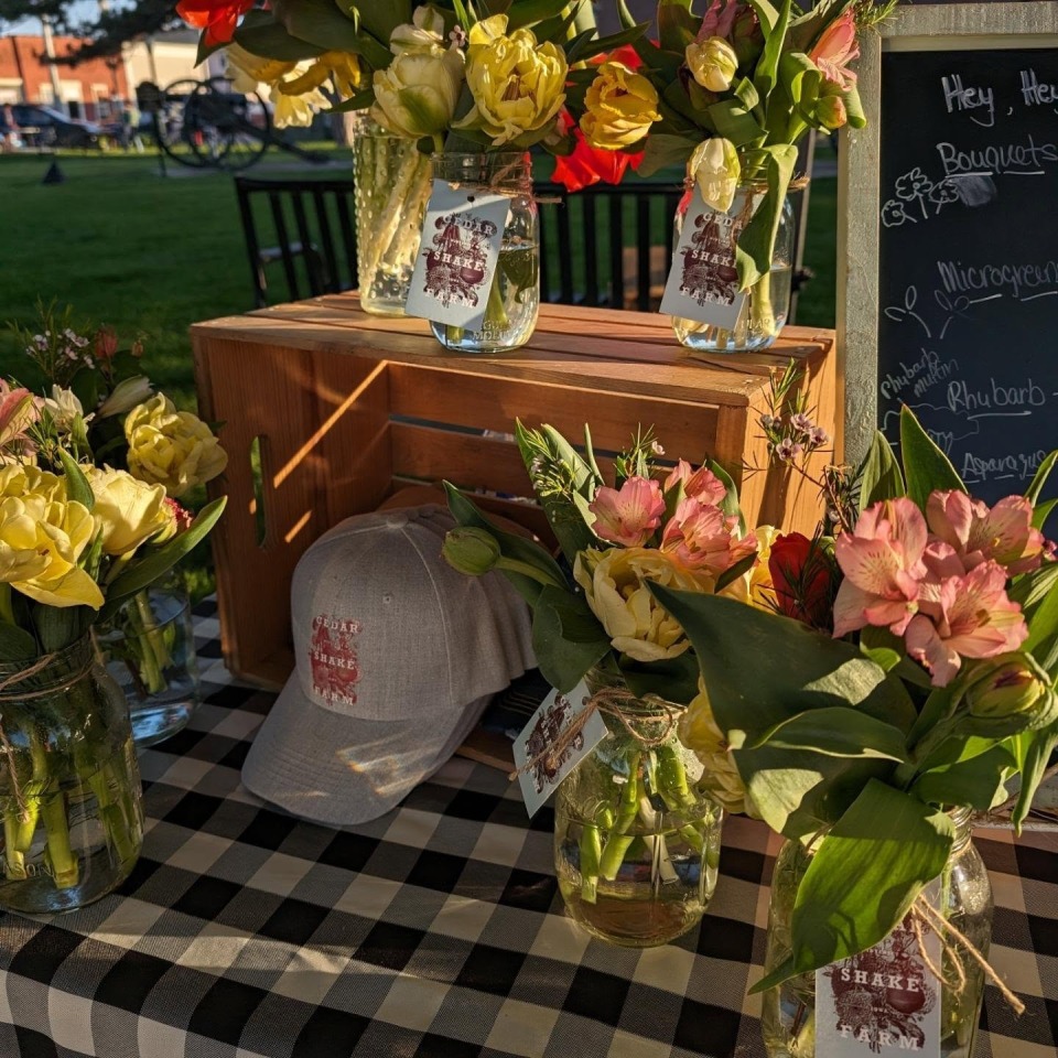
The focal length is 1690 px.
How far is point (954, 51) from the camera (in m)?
1.10
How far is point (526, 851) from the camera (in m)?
1.13
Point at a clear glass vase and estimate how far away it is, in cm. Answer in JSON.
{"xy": [636, 831], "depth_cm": 103.0}
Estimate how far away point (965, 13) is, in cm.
108.3
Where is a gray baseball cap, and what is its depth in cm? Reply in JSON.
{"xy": [384, 668], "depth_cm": 119.0}
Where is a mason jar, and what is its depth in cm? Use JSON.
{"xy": [514, 254], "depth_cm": 116.5}
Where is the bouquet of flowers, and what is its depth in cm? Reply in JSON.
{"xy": [621, 638], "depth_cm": 92.7}
